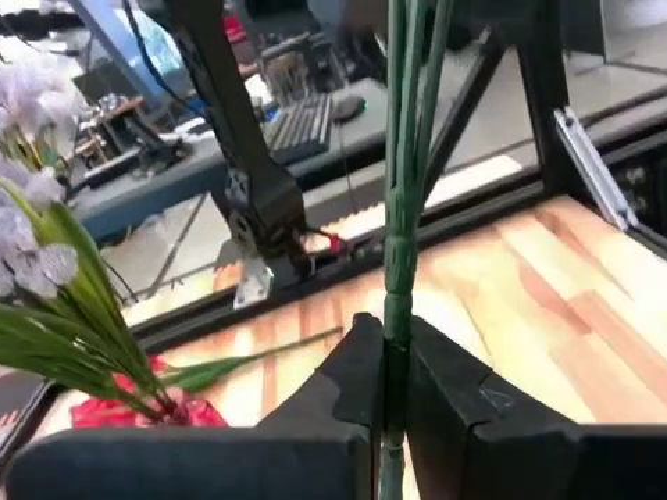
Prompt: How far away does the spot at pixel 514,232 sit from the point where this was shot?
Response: approx. 20.6 in

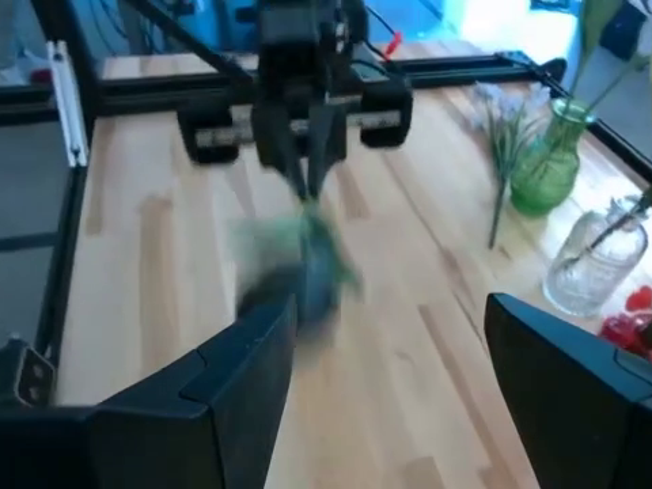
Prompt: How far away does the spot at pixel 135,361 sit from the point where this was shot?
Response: approx. 15.3 in

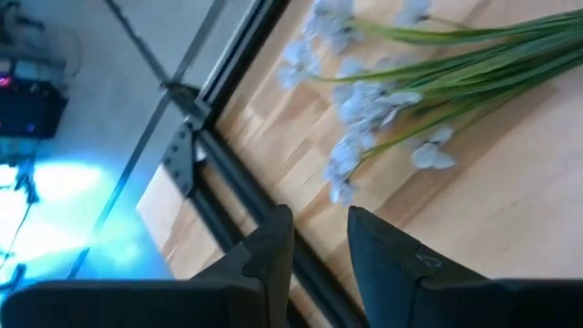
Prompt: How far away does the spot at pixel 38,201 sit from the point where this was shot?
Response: approx. 108.7 in

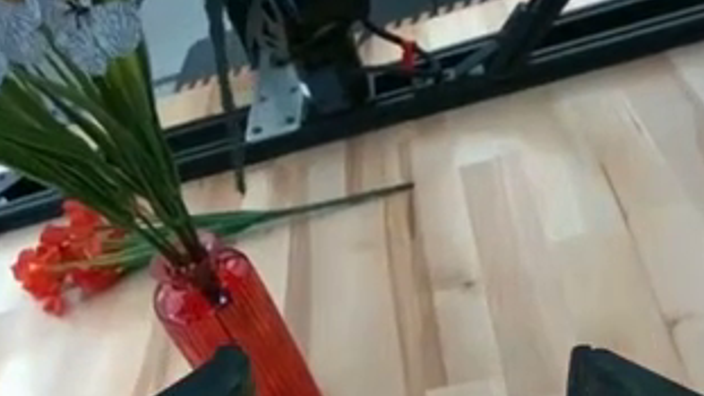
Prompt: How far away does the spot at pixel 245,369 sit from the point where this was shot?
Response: approx. 3.9 in

